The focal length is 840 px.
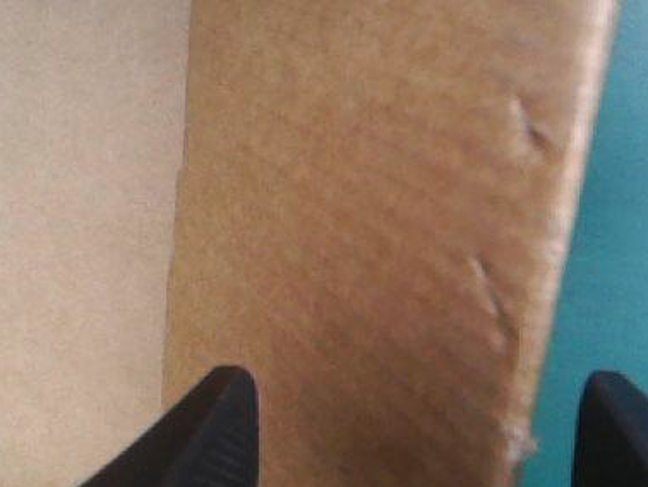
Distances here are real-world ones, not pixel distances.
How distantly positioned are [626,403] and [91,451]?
0.577ft

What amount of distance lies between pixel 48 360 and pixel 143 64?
86mm

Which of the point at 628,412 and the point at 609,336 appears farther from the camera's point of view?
the point at 609,336

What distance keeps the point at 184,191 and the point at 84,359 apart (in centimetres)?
6.0

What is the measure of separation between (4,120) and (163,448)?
14.7 centimetres

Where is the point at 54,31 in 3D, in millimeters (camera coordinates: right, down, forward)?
(-64, -51, 209)

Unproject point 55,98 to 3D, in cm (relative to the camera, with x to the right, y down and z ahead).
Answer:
(-6.5, -3.6, 21.4)

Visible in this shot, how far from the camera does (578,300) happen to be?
198mm

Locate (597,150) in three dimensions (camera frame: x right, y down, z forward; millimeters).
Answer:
(62, -21, 187)

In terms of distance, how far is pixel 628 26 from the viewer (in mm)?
177

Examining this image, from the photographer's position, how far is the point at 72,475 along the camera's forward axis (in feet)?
0.81

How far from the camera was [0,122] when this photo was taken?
0.720 ft

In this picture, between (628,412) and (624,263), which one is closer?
(628,412)

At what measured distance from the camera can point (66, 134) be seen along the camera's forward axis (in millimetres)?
216

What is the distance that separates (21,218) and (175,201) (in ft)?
0.14

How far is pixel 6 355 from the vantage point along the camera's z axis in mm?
241

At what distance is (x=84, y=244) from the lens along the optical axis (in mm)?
224

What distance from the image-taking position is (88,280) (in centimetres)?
22.7

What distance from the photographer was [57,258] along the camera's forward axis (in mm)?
228

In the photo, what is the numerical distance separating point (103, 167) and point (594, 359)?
0.13m

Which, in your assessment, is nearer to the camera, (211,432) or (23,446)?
(211,432)
